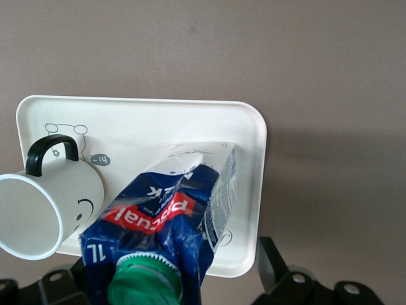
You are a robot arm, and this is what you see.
The straight-line distance between the gripper tips and the milk at pixel (x=171, y=212) is 2.3 inches.
